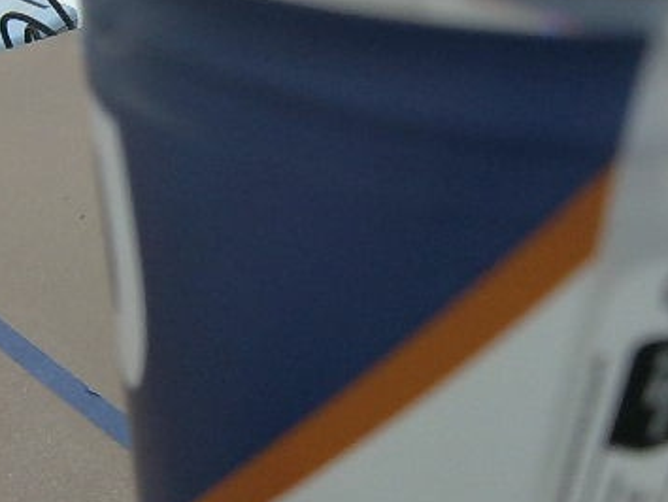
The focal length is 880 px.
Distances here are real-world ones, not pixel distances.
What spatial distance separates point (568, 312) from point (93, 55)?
6.9cm

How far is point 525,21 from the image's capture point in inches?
3.46

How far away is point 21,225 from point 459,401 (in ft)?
1.140

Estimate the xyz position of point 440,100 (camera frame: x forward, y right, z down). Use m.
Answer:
(0.089, 0.011, -0.015)

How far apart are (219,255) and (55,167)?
0.375 metres

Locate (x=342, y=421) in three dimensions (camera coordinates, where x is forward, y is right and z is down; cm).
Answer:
(9.9, 0.1, 1.9)

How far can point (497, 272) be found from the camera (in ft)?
0.301

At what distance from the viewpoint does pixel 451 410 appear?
0.096m

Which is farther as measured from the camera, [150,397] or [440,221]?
[150,397]

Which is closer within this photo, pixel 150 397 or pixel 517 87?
pixel 517 87

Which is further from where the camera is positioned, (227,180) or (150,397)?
(150,397)

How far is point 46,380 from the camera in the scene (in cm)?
32.0

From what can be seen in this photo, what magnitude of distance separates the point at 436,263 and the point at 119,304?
0.274 meters

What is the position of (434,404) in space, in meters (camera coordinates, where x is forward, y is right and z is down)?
(0.096, 0.011, 0.017)

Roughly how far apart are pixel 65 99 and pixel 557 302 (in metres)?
0.475

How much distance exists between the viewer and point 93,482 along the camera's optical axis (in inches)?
11.08

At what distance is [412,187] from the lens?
0.298ft

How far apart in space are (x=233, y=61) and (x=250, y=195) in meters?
0.015

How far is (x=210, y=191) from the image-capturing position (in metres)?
0.099

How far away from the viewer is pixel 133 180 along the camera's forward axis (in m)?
0.113

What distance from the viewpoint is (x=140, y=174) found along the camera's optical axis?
11.0 centimetres
